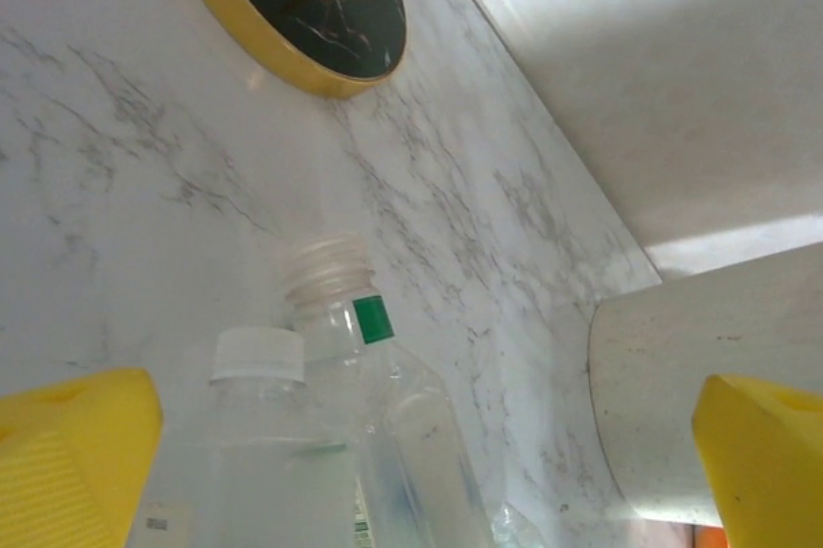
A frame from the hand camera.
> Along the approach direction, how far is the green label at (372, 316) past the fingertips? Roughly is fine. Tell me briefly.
105mm or so.
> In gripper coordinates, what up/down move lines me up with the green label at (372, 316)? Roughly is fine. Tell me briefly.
It's 65mm down in the gripper's frame.
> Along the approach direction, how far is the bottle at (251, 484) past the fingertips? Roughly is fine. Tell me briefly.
48mm or so.
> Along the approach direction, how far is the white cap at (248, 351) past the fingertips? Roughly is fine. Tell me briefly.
66mm or so.
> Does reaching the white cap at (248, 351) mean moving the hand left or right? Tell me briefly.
Left!
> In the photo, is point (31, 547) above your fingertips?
No.
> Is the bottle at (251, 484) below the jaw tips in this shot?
Yes.
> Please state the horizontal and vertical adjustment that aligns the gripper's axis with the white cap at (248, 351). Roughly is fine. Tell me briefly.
It's 59mm left and 49mm down.
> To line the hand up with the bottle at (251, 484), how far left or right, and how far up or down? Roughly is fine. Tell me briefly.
You'd go 61mm left and 95mm down.
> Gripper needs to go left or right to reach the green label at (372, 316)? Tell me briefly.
Confirmed: left.
